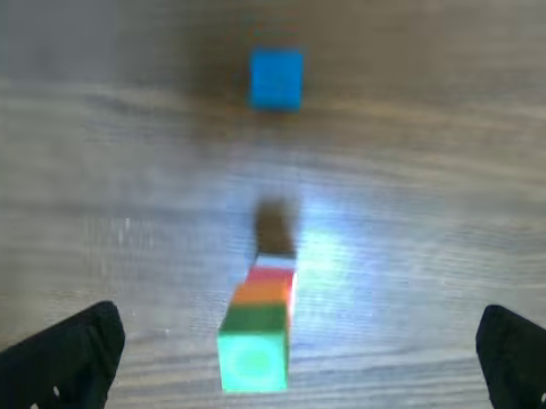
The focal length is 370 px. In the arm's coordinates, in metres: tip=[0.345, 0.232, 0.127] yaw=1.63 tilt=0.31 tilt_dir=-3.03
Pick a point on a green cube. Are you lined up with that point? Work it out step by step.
Green cube: at (255, 352)
Going straight down, the gripper lands at: (304, 215)
Gap right in the image ~ -0.018 m
Gap up in the image ~ -0.040 m
Image right, in the arm's axes = (cos(yaw), sin(yaw)) = (cos(1.63), sin(1.63)) = (-0.059, 0.998)
Image up, in the arm's axes = (-sin(yaw), cos(yaw)) = (-0.998, -0.059)
Move = gap right * image right + gap up * image up = -0.018 * (-0.059, 0.998) + (-0.040) * (-0.998, -0.059) = (0.041, -0.016) m
Goal = tip + move = (0.345, 0.232) + (0.041, -0.016) = (0.386, 0.216) m
Distance to move = sqrt(0.041**2 + (-0.016)**2) = 0.044 m
Lined up (within 0.02 m)? 0.044 >= 0.02, so no
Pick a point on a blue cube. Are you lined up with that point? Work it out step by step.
Blue cube: at (274, 77)
Going straight down, the gripper lands at: (304, 215)
Gap right in the image ~ -0.017 m
Gap up in the image ~ 0.079 m
Image right, in the arm's axes = (cos(yaw), sin(yaw)) = (cos(1.63), sin(1.63)) = (-0.059, 0.998)
Image up, in the arm's axes = (-sin(yaw), cos(yaw)) = (-0.998, -0.059)
Move = gap right * image right + gap up * image up = -0.017 * (-0.059, 0.998) + 0.079 * (-0.998, -0.059) = (-0.078, -0.022) m
Goal = tip + move = (0.345, 0.232) + (-0.078, -0.022) = (0.267, 0.210) m
Distance to move = sqrt((-0.078)**2 + (-0.022)**2) = 0.081 m
Lined up (within 0.02 m)? 0.081 >= 0.02, so no
